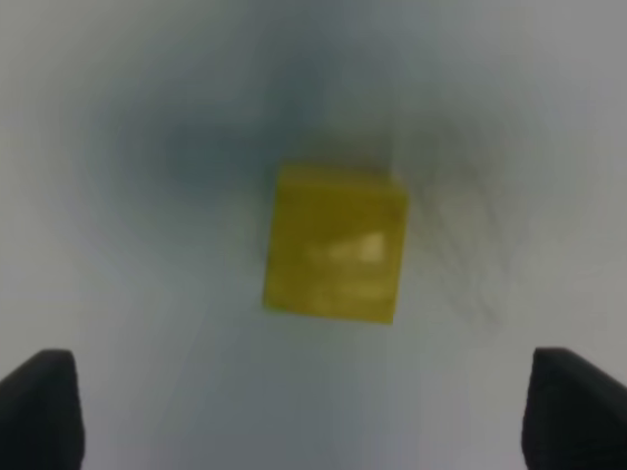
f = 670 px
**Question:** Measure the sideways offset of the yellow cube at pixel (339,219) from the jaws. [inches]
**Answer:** 0.4 inches to the right.

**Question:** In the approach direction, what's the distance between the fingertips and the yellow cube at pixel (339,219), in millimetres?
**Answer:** 79 millimetres.

